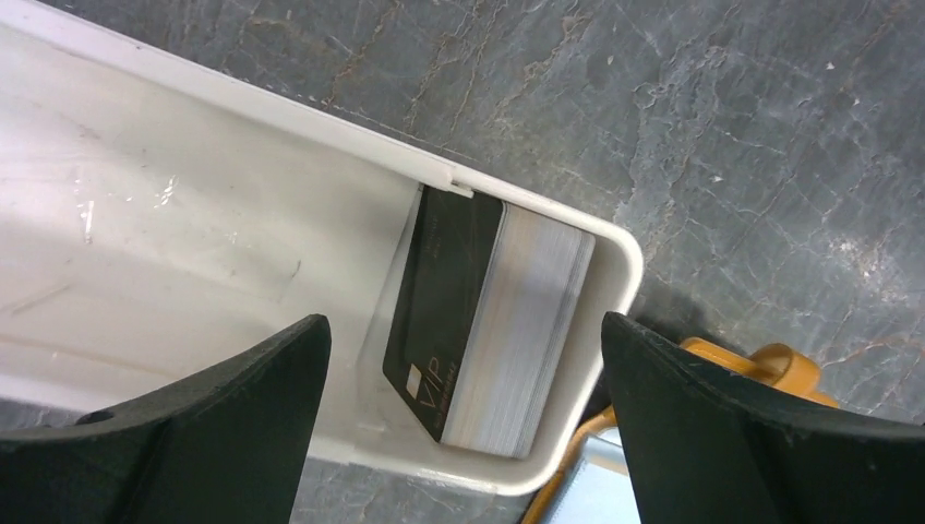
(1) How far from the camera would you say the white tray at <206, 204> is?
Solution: The camera is 17.5 centimetres from the white tray at <206, 204>.
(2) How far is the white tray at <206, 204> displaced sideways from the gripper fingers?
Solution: Estimate: 9.6 centimetres to the left.
